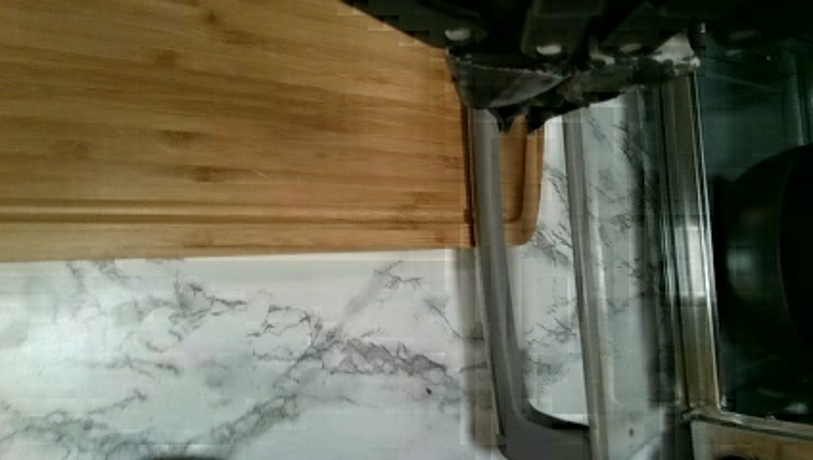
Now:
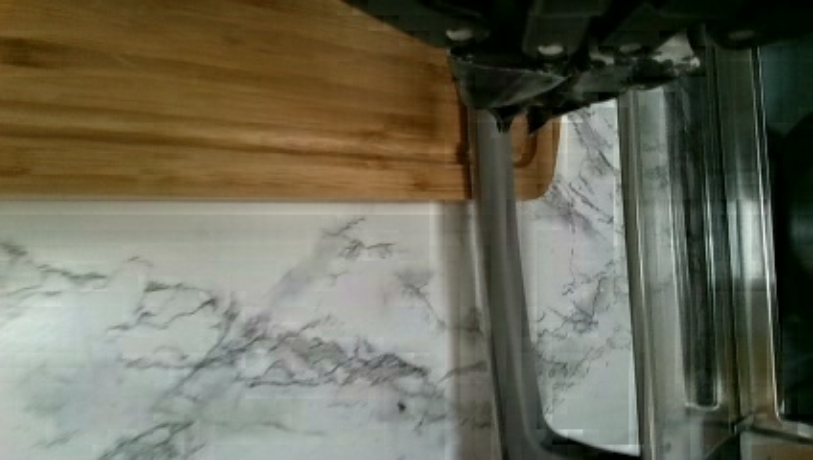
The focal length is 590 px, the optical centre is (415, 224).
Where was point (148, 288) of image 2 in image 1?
[270, 309]
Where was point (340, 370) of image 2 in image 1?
[387, 365]
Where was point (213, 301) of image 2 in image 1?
[308, 318]
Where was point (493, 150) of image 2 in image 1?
[489, 214]
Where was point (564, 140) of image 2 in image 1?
[547, 198]
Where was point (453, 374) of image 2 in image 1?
[465, 370]
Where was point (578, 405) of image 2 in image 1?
[560, 396]
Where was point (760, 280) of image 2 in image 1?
[702, 298]
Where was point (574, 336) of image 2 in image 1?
[556, 344]
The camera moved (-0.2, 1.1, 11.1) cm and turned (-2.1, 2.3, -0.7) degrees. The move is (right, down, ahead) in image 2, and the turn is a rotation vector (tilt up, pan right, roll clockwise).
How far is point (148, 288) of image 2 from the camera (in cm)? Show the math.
Same point in image 1: (270, 309)
Lens distortion: small
With the camera's turn undone = (270, 309) rotated by (2.1, -2.3, 0.7) degrees = (244, 286)
Disparity in x = 244 - 148 = 96 px
Pixels from centre = 244 - 415 = -171 px
Depth = (focal length * move right - pixels from centre * move ahead) / disparity = (590 * (-0.2) - (-171) * 11.1) / 96 = (-118 - (-1898.1)) / 96 = 1780.1 / 96 = 18.5 cm
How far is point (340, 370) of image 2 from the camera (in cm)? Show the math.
Same point in image 1: (387, 365)
Lens distortion: small
With the camera's turn undone = (387, 365) rotated by (2.1, -2.3, 0.7) degrees = (362, 342)
Disparity in y = 342 - 370 = -28 px
Pixels from centre = 342 - 224 = 118 px
Depth = (focal length * move down - pixels from centre * move ahead) / disparity = (590 * 1.1 - 118 * 11.1) / (-28) = (649 - 1309.8) / (-28) = -660.8 / (-28) = 23.6 cm
